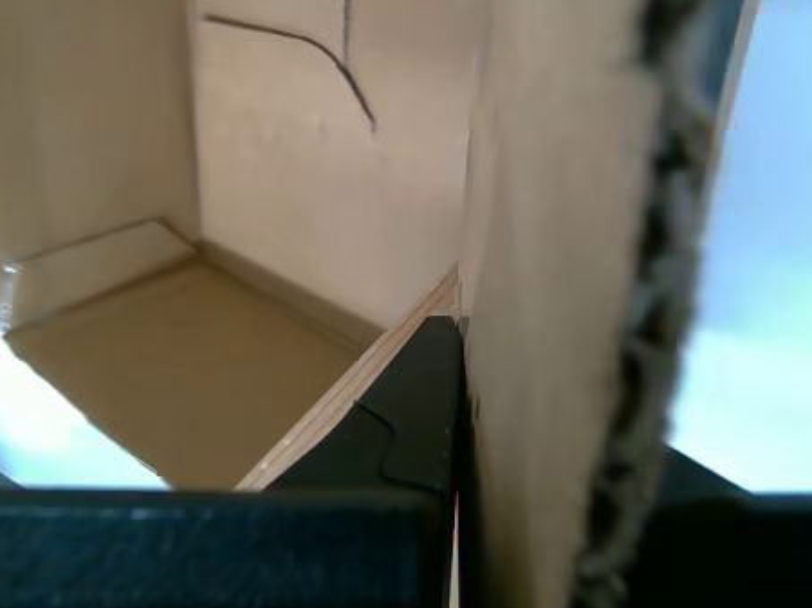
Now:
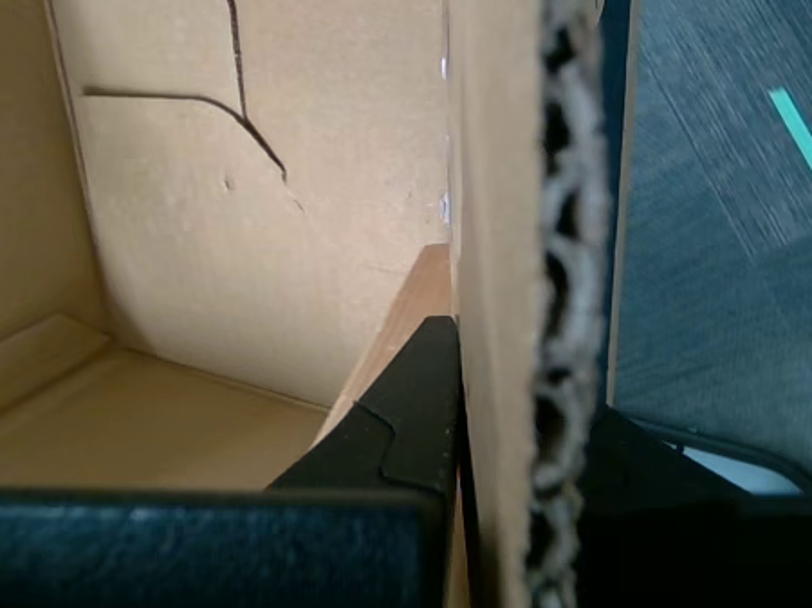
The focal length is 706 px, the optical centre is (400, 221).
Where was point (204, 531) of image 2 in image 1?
on the gripper
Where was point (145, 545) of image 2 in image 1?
on the gripper
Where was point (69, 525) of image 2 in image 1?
on the gripper
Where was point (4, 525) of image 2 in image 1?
on the gripper
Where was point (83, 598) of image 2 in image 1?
on the gripper
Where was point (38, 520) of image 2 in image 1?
on the gripper
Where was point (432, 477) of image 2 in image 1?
on the gripper
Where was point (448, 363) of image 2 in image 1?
on the gripper
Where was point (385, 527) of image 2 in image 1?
on the gripper
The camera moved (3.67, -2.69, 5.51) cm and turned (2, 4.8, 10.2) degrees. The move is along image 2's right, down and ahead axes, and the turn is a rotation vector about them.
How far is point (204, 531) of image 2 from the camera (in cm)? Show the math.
Same point in image 1: it moves with the camera, so can't triangulate
Depth by eye: about 3.5 cm
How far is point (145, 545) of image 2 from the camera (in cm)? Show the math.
Same point in image 1: it moves with the camera, so can't triangulate
Depth by eye: about 3.5 cm
